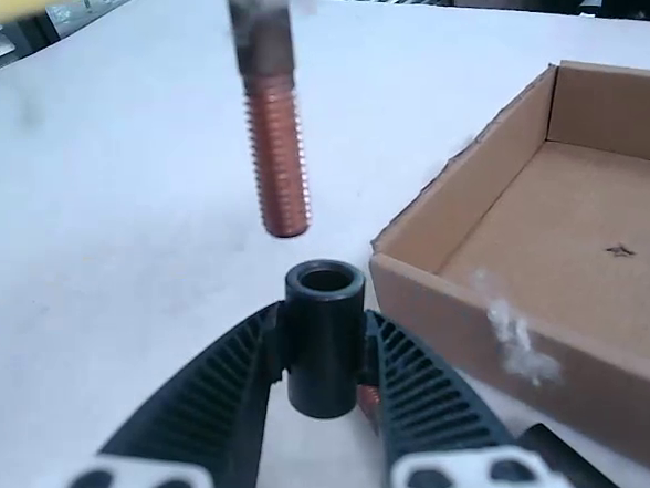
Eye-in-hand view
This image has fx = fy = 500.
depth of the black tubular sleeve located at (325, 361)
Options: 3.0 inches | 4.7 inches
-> 4.7 inches
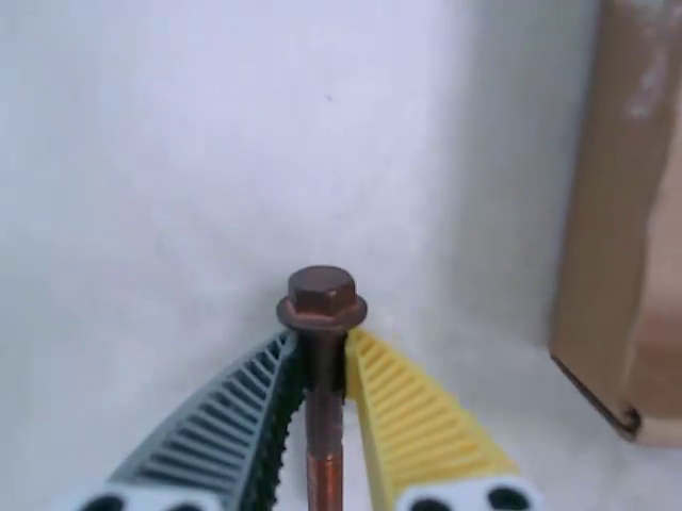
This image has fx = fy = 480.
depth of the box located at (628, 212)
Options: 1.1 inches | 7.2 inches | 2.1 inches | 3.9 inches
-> 3.9 inches
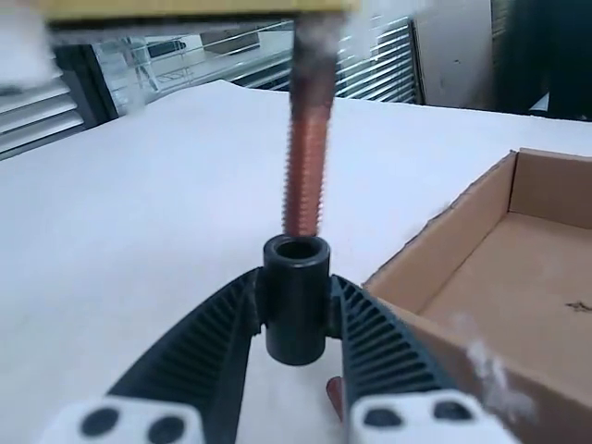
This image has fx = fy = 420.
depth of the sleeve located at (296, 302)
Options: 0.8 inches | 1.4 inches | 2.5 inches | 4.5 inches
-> 4.5 inches
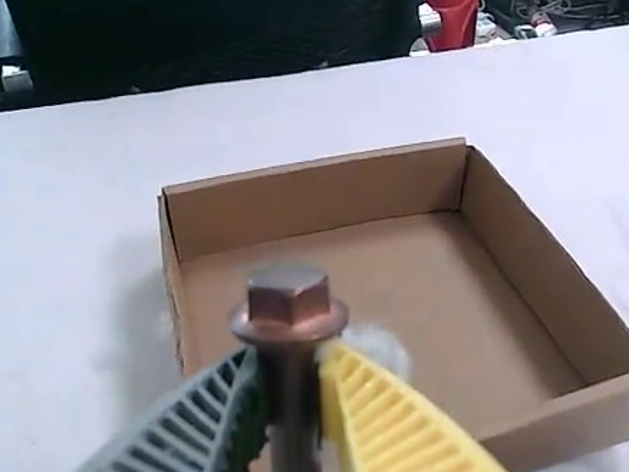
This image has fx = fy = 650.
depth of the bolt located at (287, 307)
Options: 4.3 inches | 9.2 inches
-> 4.3 inches
